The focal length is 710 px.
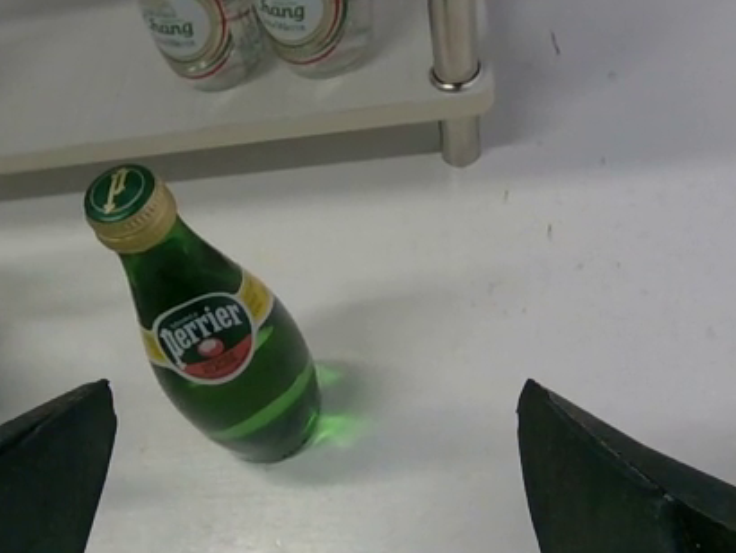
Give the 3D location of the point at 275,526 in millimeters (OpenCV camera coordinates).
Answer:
(-46, 125, 344)

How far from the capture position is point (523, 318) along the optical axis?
38.6 cm

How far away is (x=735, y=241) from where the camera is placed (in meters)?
0.393

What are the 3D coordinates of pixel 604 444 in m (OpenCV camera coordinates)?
(0.036, 0.026, 0.108)

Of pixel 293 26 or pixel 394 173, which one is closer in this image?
pixel 293 26

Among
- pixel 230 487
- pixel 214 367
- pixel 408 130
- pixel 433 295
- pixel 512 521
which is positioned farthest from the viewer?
pixel 408 130

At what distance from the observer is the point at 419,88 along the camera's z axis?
15.91 inches

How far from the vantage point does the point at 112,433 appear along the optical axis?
0.146 meters

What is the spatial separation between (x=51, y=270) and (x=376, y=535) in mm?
280

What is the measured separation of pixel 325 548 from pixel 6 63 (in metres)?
0.391

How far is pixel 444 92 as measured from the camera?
39.9cm

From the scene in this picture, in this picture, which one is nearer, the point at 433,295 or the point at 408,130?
the point at 433,295

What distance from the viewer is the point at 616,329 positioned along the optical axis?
1.229 ft

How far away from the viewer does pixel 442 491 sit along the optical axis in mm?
341

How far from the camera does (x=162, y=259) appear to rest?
9.57 inches

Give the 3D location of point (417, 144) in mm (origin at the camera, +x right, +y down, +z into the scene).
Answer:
(32, -86, 468)

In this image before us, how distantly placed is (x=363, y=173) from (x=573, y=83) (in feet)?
0.495

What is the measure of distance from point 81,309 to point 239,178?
13.4cm

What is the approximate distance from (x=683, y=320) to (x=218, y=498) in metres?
0.258

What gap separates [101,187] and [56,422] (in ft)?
0.418

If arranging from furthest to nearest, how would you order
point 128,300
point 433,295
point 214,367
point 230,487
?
point 128,300
point 433,295
point 230,487
point 214,367

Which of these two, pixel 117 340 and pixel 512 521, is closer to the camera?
pixel 512 521

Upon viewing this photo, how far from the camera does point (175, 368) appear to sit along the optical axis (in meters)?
0.277
